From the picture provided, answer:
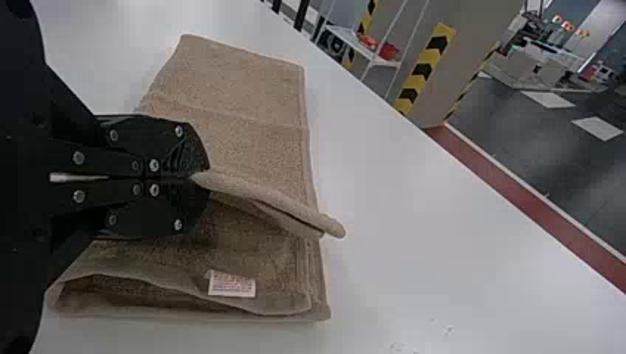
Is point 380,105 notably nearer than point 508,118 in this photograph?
Yes

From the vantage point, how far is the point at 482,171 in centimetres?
255.3

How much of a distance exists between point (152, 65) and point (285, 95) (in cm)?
17.2

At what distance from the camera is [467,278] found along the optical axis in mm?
306

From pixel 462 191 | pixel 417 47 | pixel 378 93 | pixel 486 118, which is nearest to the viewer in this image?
pixel 462 191

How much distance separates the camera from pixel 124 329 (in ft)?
0.585

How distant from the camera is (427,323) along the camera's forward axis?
0.820ft

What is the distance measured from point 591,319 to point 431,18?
214.2 centimetres

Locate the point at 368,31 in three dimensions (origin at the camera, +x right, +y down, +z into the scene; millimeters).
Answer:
(392, -1116, 2473)

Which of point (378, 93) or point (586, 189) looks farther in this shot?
point (586, 189)

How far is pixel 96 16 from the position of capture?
1.487 ft

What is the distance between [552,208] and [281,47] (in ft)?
8.919

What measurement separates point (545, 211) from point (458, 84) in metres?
1.183

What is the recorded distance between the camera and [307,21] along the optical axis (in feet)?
12.917

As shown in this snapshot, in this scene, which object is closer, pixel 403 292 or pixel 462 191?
pixel 403 292

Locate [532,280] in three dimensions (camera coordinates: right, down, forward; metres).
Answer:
(0.227, 0.112, 0.336)

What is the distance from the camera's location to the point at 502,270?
0.332m

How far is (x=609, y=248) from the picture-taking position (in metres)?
2.292

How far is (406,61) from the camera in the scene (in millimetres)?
2243

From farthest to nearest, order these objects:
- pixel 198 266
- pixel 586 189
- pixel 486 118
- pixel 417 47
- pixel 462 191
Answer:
pixel 486 118
pixel 586 189
pixel 417 47
pixel 462 191
pixel 198 266

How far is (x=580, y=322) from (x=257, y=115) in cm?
39.2

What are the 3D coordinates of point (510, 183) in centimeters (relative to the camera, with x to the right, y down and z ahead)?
(154.5, 6.5, 255.8)

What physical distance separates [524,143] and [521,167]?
2.542ft
